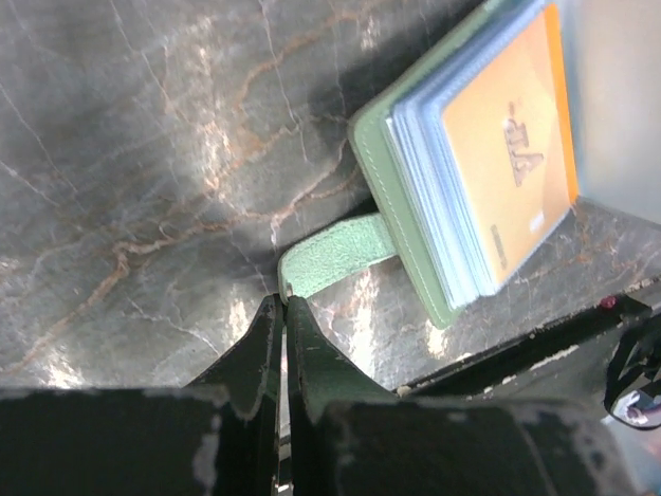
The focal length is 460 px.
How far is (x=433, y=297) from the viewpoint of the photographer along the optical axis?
0.574ft

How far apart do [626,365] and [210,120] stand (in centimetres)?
35.1

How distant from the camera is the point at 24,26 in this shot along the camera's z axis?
3.64 inches

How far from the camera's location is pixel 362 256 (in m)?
0.168

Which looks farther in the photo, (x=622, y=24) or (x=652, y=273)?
(x=652, y=273)

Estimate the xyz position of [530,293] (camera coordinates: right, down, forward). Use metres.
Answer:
(0.104, 0.024, 0.249)

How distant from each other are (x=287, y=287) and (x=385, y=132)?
0.061 metres

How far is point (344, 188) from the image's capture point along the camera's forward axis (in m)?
0.155

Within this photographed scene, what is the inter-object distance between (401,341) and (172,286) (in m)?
0.114

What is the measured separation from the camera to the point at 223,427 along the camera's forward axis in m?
0.036

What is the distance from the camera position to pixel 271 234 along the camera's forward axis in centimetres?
14.9

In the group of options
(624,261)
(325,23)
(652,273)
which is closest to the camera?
(325,23)

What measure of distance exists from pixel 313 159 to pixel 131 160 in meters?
0.054

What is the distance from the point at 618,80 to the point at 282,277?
0.123 meters

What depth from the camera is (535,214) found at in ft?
0.594

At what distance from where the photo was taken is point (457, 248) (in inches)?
6.39

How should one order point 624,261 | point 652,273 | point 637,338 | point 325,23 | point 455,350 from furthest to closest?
point 637,338
point 652,273
point 624,261
point 455,350
point 325,23

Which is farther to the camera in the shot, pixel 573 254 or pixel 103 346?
pixel 573 254

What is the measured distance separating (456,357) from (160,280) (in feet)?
0.542

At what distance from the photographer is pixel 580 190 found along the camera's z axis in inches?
7.65

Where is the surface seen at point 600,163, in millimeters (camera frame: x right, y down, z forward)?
(99, -31, 177)

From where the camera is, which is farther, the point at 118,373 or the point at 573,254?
the point at 573,254

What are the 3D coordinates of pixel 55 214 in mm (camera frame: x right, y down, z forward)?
(-71, -9, 112)
